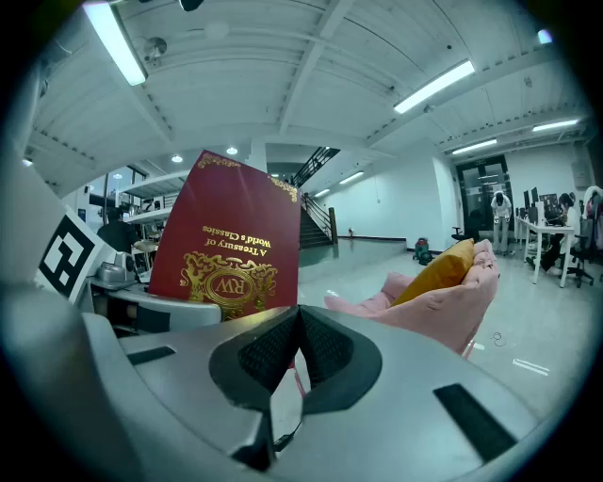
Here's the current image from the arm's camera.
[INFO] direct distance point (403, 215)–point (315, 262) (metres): 2.67
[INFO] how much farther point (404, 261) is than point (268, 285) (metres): 2.54
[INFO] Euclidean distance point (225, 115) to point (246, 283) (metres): 2.59
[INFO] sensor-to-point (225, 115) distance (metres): 1.56
